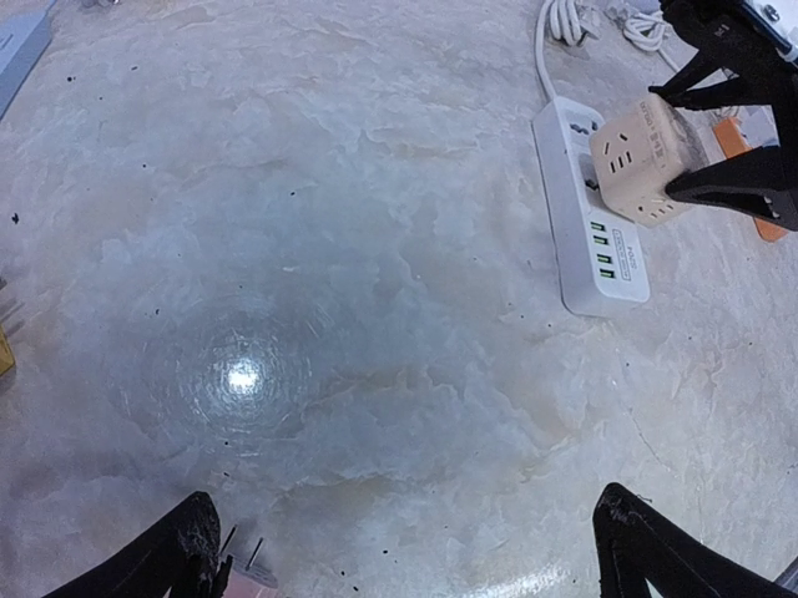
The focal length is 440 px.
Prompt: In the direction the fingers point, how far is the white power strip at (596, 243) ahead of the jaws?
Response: 0.170 m

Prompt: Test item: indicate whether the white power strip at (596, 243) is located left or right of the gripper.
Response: right

